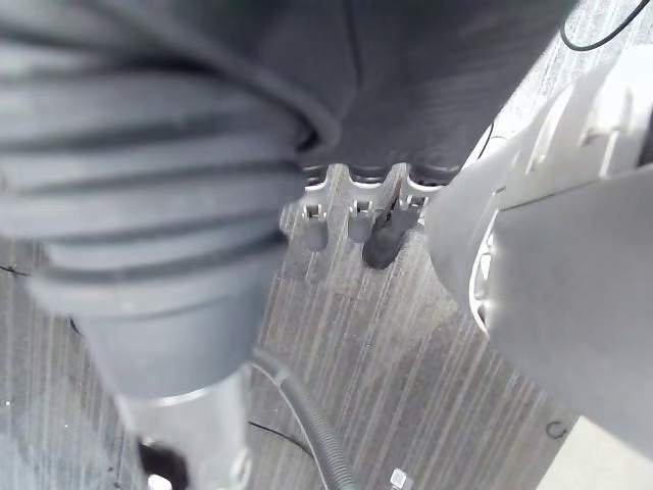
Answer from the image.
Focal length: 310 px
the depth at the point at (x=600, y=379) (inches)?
3.2
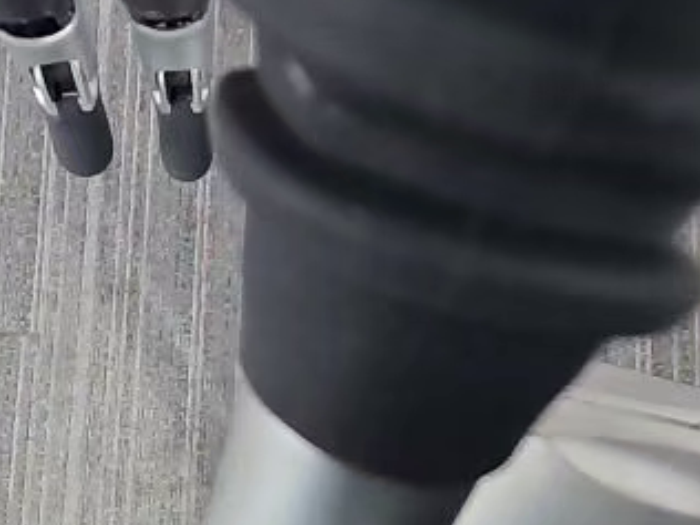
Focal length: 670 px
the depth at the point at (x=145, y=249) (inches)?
21.1
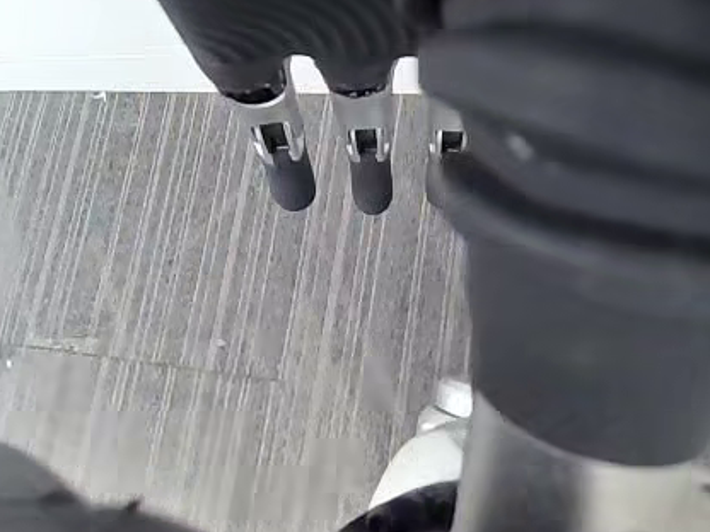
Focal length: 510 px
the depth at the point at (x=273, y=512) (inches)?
23.1
